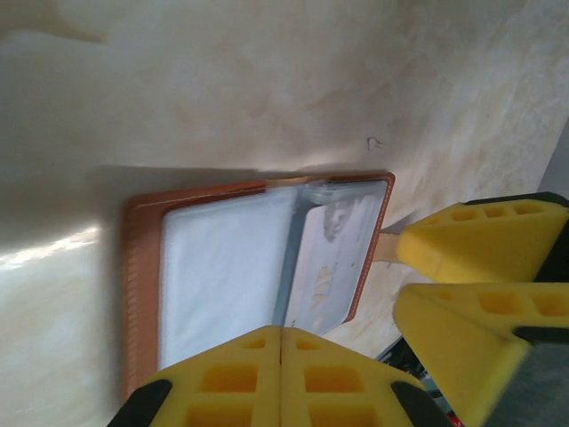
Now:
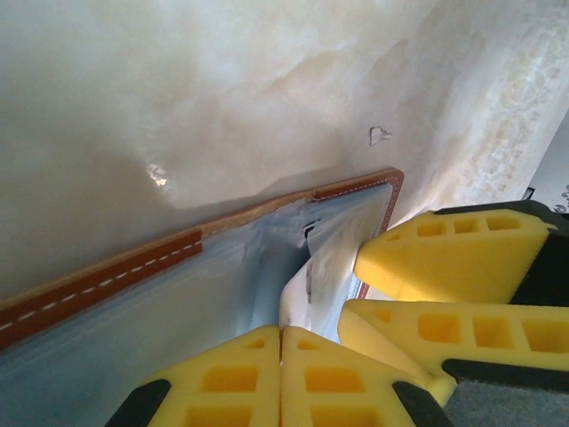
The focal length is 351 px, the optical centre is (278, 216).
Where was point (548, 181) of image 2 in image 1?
hidden
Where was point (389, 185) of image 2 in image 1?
[384, 182]
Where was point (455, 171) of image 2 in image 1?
[442, 180]
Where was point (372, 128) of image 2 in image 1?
[368, 138]
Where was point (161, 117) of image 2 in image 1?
[253, 121]
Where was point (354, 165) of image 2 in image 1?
[357, 162]
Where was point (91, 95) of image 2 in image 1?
[227, 108]
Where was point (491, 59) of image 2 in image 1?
[461, 96]
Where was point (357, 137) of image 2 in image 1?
[359, 143]
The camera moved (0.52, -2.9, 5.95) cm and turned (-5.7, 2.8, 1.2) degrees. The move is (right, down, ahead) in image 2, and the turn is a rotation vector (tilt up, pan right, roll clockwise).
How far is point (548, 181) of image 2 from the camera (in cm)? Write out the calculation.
In image 1: hidden, so can't triangulate
Depth ≈ 52.0 cm
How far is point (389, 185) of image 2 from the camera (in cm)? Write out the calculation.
In image 1: (384, 182)
Lens distortion: small
With the camera's turn undone = (384, 182) rotated by (5.7, -2.8, -1.2) degrees = (366, 145)
Shift in y = 145 − 185 = -40 px
Pixels from centre = 145 − 216 = -71 px
Depth = (focal length × move down − pixels from centre × move ahead) / shift = (351 × (-2.9) − (-71) × 5.95) / (-40) = (-1017.9 − (-422.45)) / (-40) = -595.45 / (-40) = 14.9 cm
